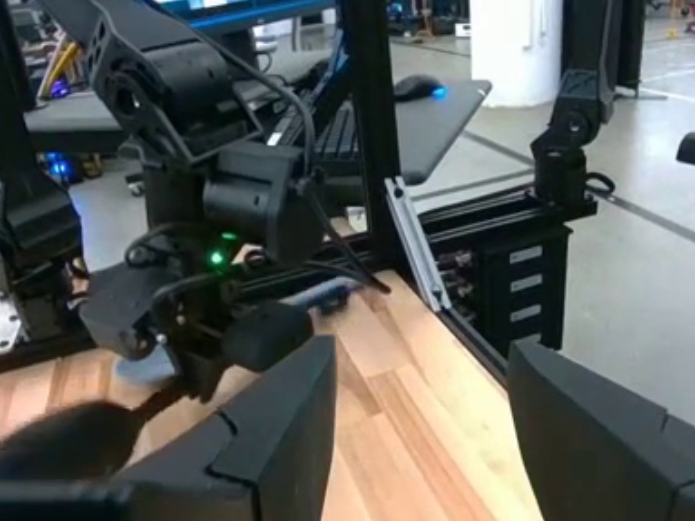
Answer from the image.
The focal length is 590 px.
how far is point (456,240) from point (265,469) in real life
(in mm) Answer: 638
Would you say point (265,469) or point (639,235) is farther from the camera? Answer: point (639,235)
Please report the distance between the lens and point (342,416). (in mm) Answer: 470
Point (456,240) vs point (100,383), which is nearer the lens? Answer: point (100,383)
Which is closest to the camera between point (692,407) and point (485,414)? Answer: point (485,414)
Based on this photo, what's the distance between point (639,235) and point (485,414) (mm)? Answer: 2220
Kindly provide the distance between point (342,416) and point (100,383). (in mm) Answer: 235
